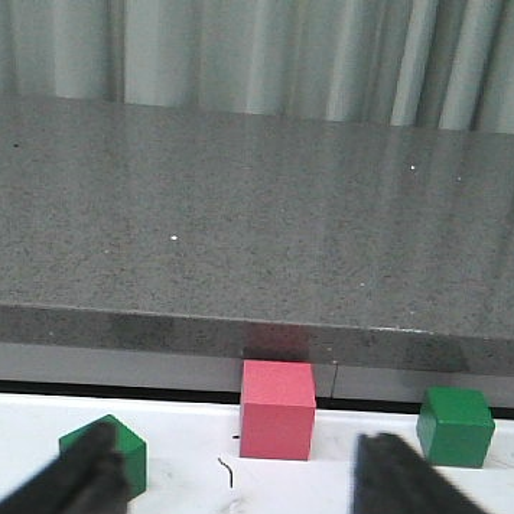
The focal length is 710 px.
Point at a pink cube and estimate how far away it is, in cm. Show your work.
Location: (276, 397)
Endpoints: (275, 458), (280, 363)
Apparent size = sqrt((280 - 275)**2 + (458 - 363)**2) = 95 px
Real size ~ 8.1 cm
Distance from the camera = focal length * real size / apparent size = 710 * 8.1 / 95 = 60.5 cm
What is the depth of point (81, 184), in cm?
84.0
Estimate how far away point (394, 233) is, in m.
0.789
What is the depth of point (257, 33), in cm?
108.0
